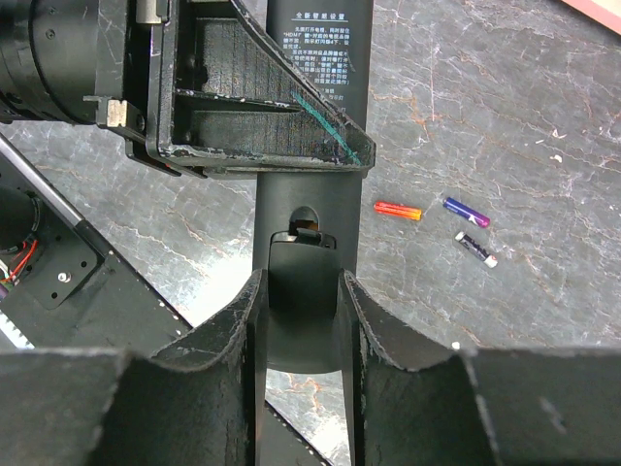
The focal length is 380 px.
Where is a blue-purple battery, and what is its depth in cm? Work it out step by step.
Position in the image: (451, 204)
Edges: (444, 200), (488, 225)
Apparent size = √((488 − 444)² + (225 − 200)²) = 51 px
Physical size ≈ 4.5 cm
Depth = focal length × physical size ÷ apparent size = 380 × 4.5 ÷ 51 = 33.5 cm
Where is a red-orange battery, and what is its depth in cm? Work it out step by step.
Position in the image: (384, 208)
Edges: (375, 205), (421, 215)
Apparent size = √((421 − 375)² + (215 − 205)²) = 47 px
Physical size ≈ 4.3 cm
Depth = focal length × physical size ÷ apparent size = 380 × 4.3 ÷ 47 = 34.8 cm
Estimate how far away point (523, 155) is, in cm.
36.2
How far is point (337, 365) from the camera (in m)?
0.156
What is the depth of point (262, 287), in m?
0.131
